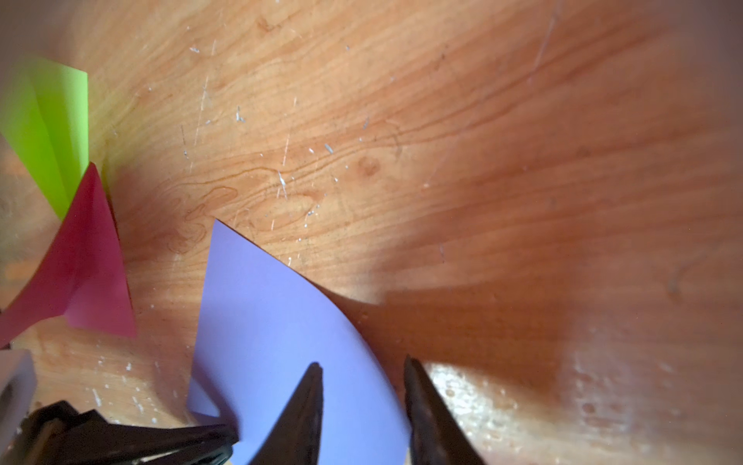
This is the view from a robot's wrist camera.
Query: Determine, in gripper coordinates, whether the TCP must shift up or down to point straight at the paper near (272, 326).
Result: Down.
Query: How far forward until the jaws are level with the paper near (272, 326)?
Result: 0.043 m.
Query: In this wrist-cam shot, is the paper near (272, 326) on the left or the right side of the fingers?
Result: Left.
